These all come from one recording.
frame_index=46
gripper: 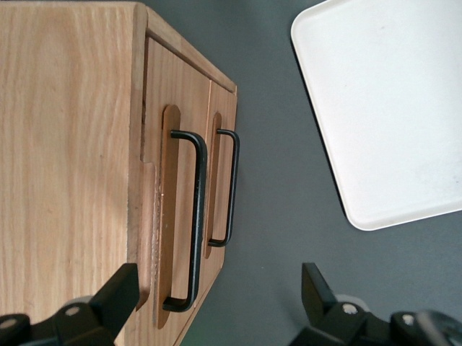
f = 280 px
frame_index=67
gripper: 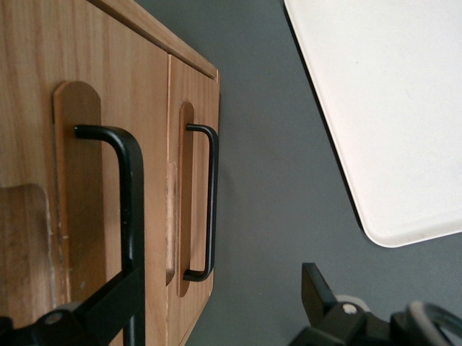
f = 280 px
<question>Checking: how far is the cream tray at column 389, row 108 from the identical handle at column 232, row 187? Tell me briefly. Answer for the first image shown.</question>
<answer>Looks like 29.1cm.</answer>
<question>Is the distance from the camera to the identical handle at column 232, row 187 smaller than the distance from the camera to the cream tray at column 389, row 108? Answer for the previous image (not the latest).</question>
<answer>yep</answer>
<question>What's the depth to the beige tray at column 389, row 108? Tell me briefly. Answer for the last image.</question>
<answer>Roughly 35.5cm from the viewpoint.</answer>
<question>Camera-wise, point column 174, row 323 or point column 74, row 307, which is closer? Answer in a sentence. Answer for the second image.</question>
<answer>Point column 74, row 307 is the nearer one.</answer>
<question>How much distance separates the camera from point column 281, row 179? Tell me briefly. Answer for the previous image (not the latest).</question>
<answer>About 50.5cm.</answer>
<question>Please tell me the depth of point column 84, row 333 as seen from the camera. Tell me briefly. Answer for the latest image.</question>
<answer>Roughly 8.2cm.</answer>
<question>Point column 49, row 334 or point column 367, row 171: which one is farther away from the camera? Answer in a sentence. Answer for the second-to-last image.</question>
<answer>The more distant is point column 367, row 171.</answer>
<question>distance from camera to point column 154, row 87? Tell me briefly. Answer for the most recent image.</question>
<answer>Estimated at 21.7cm.</answer>
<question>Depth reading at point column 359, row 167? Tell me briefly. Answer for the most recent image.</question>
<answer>About 37.4cm.</answer>
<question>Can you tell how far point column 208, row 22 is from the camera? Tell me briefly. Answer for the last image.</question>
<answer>Roughly 38.9cm from the viewpoint.</answer>
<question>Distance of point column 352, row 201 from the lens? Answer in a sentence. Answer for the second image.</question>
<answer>It's about 38.4cm away.</answer>
